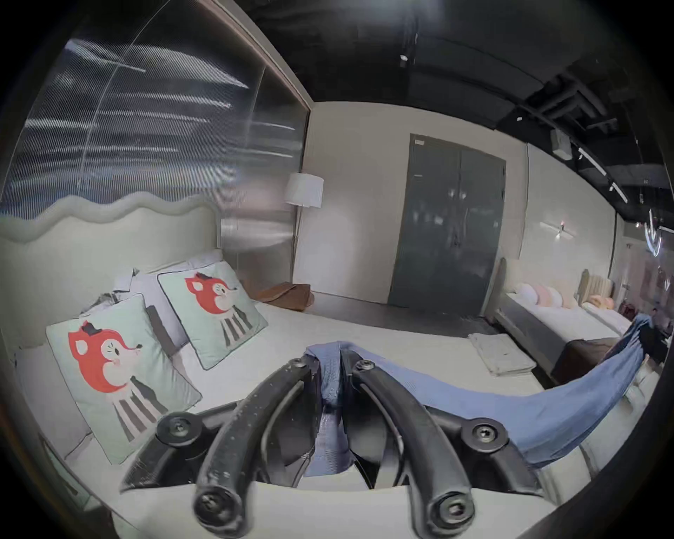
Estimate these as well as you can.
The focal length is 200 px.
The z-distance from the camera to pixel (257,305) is 1.14 m.
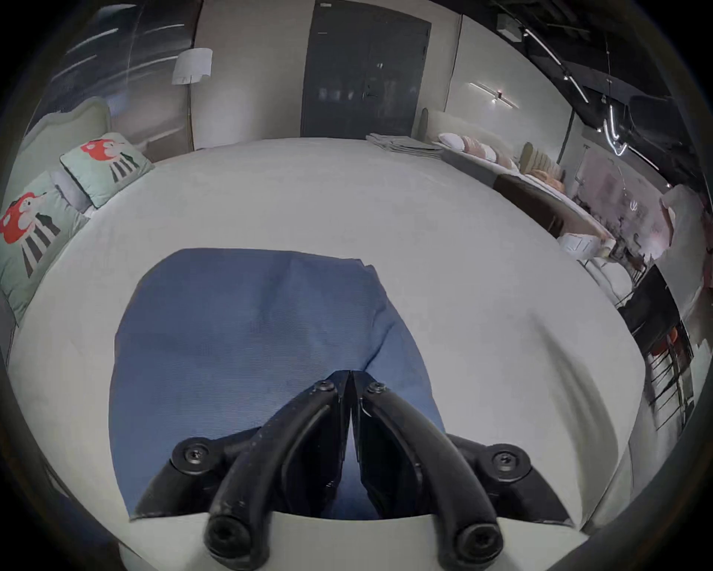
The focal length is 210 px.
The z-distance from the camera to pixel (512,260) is 0.27 m.
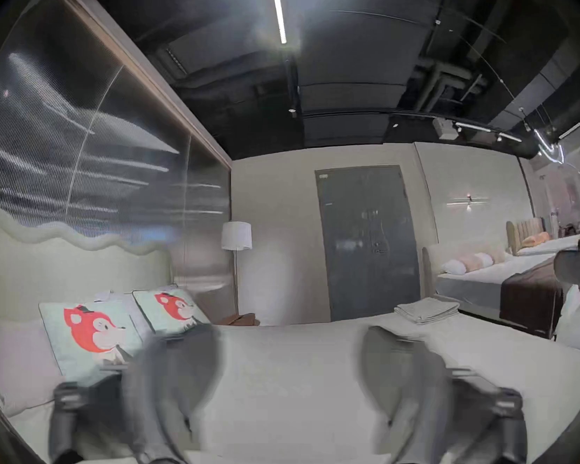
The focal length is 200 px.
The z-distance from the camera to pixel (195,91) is 2.40 m.
